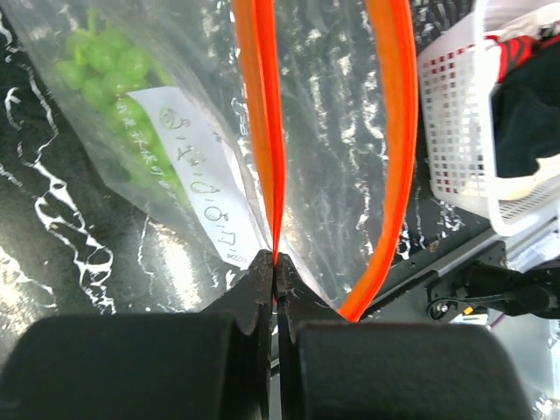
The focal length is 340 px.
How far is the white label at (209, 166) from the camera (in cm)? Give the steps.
Actual span ≈ 4.3 cm
Endpoints: (182, 183), (225, 158)
Apparent span = sqrt((225 - 182)^2 + (183 - 158)^2) = 50 px
Distance from the camera = focal length * actual span / apparent span = 340 * 4.3 / 50 = 29.2 cm
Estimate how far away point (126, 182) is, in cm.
27.4
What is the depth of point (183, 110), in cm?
28.8
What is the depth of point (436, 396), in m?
0.030
